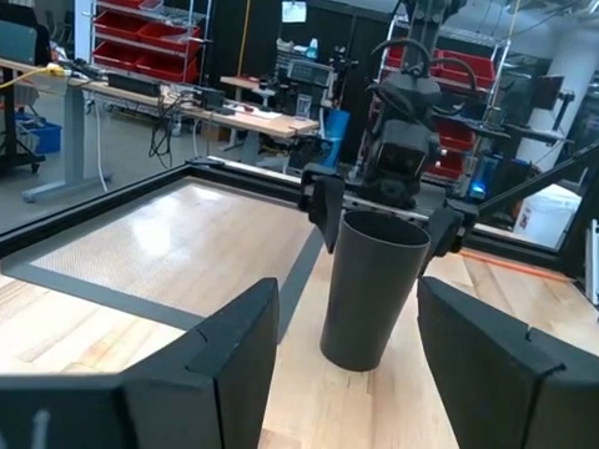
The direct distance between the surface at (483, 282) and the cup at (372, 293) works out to 13.7 in.
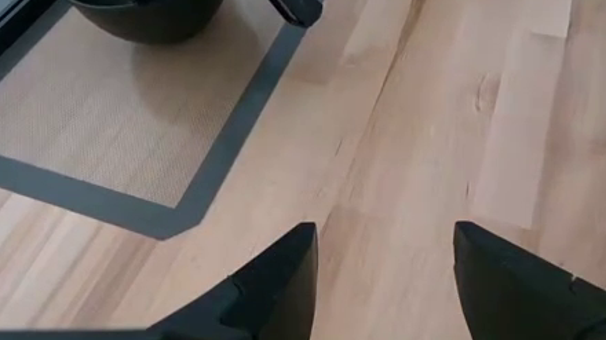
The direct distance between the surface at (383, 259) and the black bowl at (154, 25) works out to 10.3 in.
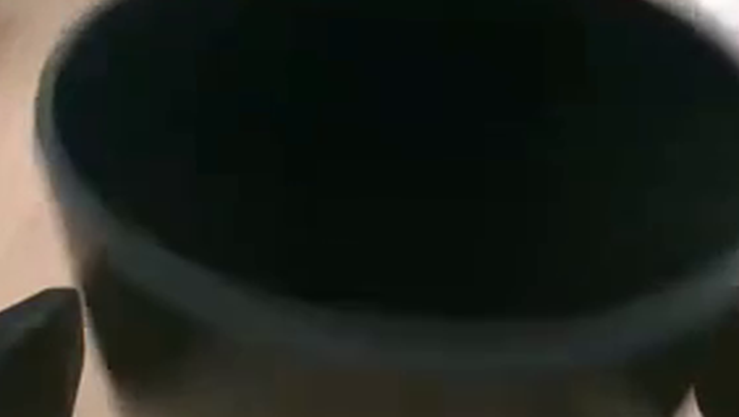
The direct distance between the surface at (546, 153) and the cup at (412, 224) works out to 1.0 in.
